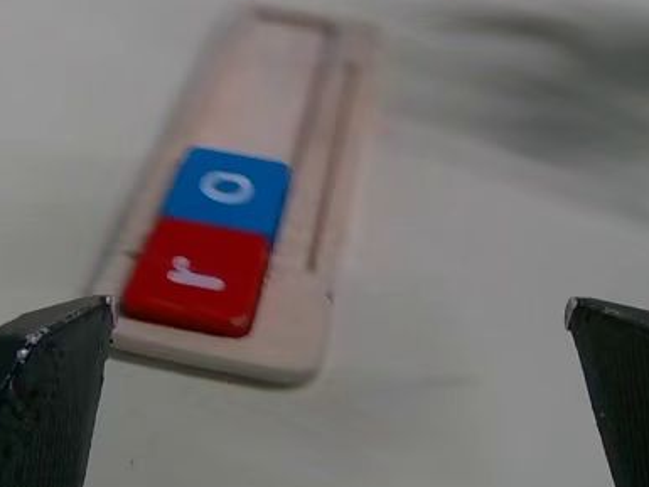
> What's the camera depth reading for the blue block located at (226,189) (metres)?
0.189
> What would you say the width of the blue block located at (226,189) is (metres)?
0.032
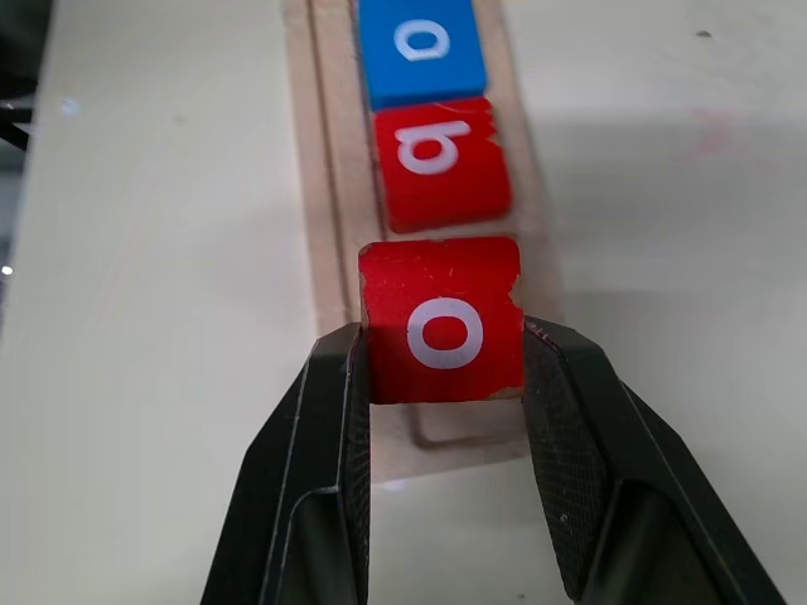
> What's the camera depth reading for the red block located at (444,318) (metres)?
0.096
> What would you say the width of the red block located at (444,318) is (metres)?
0.030
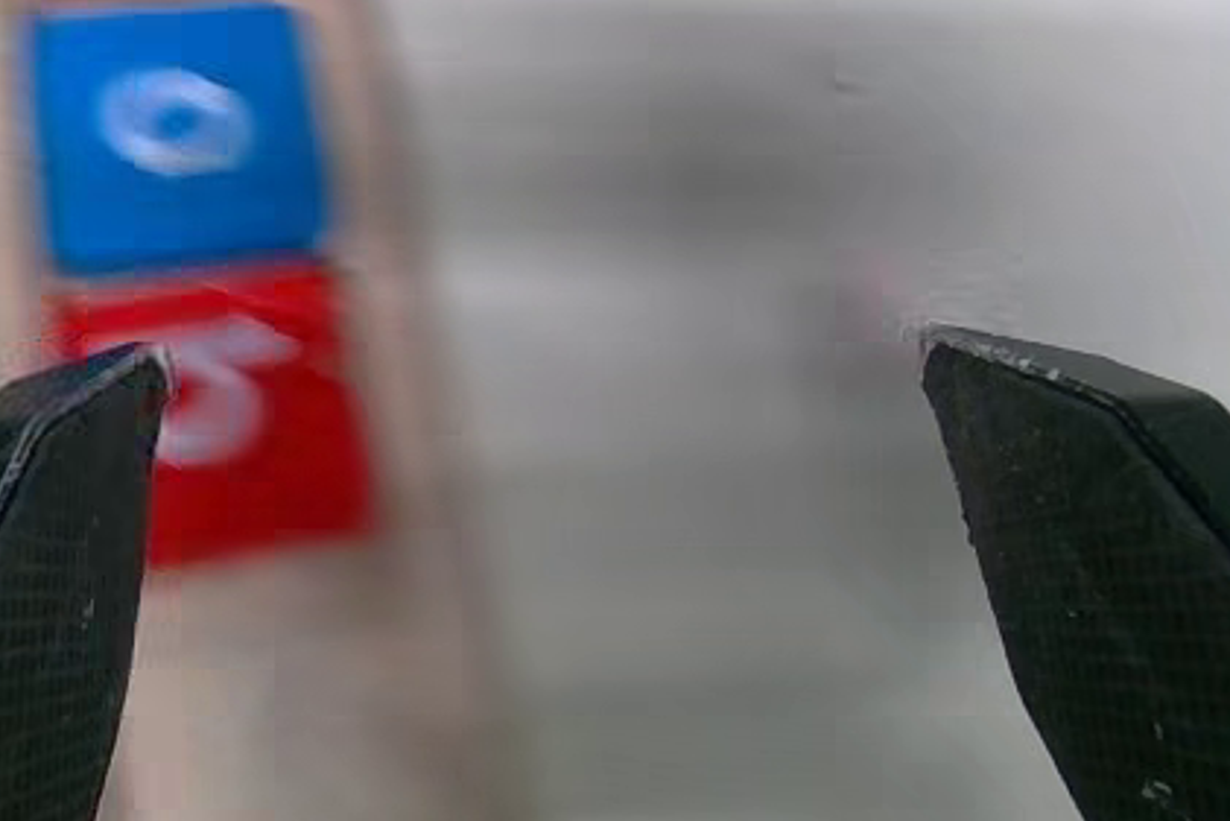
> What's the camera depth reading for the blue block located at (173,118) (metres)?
0.136
